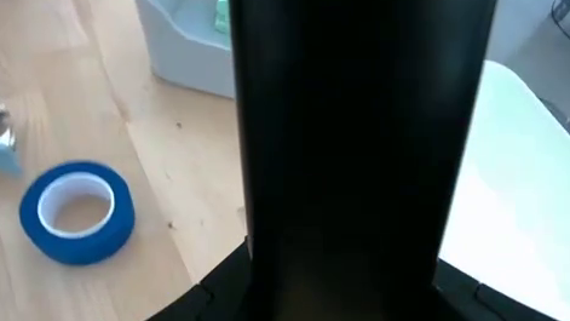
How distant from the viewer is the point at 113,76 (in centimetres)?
32.3

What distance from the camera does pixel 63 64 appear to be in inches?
12.57

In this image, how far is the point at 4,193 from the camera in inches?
9.84

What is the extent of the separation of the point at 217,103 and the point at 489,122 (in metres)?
0.220

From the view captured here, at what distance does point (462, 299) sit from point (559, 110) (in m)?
2.145

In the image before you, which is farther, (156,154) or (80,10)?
(80,10)

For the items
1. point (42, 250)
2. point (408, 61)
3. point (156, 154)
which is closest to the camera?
point (408, 61)

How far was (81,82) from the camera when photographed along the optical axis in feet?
1.028

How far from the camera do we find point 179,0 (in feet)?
1.168

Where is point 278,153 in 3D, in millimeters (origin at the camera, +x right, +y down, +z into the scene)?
(-1, -1, 58)

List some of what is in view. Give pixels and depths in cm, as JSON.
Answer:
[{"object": "black stapler", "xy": [362, 143], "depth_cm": 5.6}]

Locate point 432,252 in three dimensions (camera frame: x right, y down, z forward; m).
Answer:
(0.025, 0.016, 0.065)

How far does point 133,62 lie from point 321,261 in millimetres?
317

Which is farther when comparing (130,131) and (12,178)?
(130,131)

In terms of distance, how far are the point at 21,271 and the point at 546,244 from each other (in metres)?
0.359

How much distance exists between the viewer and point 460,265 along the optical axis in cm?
28.6

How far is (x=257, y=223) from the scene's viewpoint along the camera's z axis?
2.55 inches

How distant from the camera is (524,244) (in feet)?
0.997
